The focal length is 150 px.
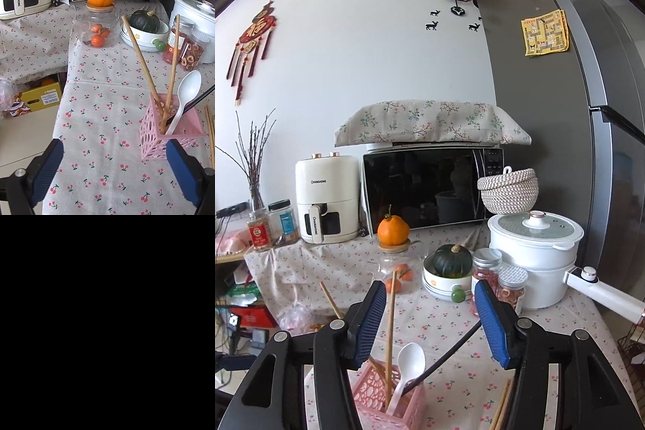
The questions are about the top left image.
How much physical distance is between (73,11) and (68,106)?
0.39 metres

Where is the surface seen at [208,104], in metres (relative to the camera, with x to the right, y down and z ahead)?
(0.268, -0.006, 0.345)

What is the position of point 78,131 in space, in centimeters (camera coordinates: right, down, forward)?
(-5.5, 4.5, 28.6)

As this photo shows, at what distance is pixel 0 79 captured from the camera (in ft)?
1.54

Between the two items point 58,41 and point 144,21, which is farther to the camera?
point 58,41

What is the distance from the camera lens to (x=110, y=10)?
377mm

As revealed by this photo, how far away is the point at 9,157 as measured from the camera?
1.719 ft

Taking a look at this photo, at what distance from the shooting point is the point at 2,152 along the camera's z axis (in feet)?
1.74

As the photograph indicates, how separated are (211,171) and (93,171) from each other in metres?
0.20

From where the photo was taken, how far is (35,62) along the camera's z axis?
530 mm

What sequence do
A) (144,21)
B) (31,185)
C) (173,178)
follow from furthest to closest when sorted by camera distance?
(144,21) → (173,178) → (31,185)

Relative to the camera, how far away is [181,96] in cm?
21.3

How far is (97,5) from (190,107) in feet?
1.17

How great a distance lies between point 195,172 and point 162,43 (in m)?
0.38

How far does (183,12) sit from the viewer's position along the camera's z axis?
354 millimetres

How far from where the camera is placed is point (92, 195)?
0.22 m

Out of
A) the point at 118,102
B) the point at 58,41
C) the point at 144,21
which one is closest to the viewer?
the point at 118,102

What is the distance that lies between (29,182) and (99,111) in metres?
0.25

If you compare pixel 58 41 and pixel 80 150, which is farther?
pixel 58 41

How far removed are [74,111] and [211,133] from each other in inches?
12.20

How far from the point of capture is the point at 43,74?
58.1 cm

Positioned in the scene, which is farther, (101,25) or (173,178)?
(101,25)

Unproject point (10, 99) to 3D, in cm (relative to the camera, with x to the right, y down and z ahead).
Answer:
(-35.7, -2.5, 47.9)
